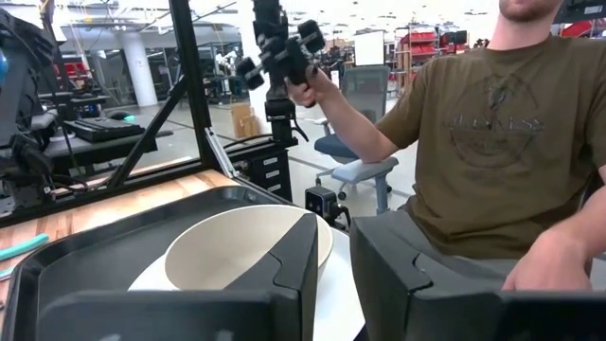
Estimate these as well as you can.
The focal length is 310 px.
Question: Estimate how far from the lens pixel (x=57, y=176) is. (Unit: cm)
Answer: Depth: 64.0 cm.

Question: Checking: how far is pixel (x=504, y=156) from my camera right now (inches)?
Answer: 21.1 in.

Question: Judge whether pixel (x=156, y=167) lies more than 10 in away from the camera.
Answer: Yes

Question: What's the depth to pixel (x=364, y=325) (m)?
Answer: 0.282 m.

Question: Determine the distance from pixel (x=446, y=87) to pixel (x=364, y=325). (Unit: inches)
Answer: Around 19.1 in, point to point.

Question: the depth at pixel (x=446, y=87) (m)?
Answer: Roughly 0.590 m from the viewpoint.

